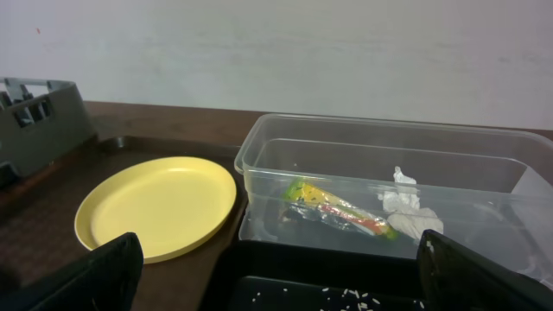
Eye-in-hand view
the yellow plate at 166,199 offset from the fingertips along pointing direction	9.2 inches
gripper lateral delta to the yellow plate at 166,199	Left 5.6 inches
left or right from the fingertips to the wrapper at 315,203	Right
forward gripper travel left to the wrapper at 315,203	6.3 inches
